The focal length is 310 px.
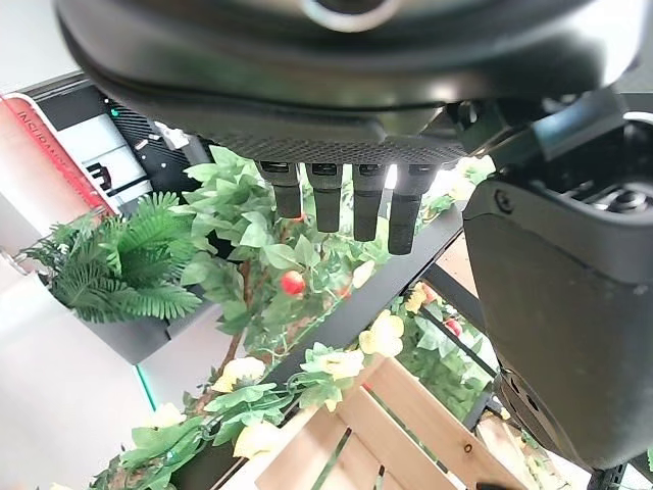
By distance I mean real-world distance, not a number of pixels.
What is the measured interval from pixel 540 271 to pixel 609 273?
0.01 metres

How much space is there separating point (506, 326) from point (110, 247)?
1.30 meters

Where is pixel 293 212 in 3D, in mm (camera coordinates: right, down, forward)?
(-24, -22, 160)

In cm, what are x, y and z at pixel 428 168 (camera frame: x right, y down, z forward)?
(3.1, -3.1, 11.1)

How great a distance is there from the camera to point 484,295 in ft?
0.30

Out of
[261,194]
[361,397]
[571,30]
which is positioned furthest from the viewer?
[261,194]

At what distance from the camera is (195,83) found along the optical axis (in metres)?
0.05

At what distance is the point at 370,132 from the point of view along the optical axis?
0.06m

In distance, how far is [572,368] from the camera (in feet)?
0.24

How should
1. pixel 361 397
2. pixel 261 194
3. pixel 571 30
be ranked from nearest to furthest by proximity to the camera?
pixel 571 30
pixel 361 397
pixel 261 194

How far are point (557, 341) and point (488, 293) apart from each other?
2.1 cm

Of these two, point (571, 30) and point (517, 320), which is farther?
point (517, 320)

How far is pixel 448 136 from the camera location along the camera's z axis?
7.1cm

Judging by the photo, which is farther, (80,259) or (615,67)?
(80,259)

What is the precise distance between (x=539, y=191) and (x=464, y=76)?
1.07 inches

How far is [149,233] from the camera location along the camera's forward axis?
3.666 ft

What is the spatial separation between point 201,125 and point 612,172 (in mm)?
78

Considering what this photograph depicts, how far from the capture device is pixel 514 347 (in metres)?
0.09

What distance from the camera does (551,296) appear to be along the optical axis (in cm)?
6.8

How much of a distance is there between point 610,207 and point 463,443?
45.9 cm

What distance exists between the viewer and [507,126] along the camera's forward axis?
0.06 metres

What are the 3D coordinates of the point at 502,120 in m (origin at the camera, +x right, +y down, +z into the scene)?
(0.029, -0.024, 0.056)

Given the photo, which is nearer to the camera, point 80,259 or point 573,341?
point 573,341
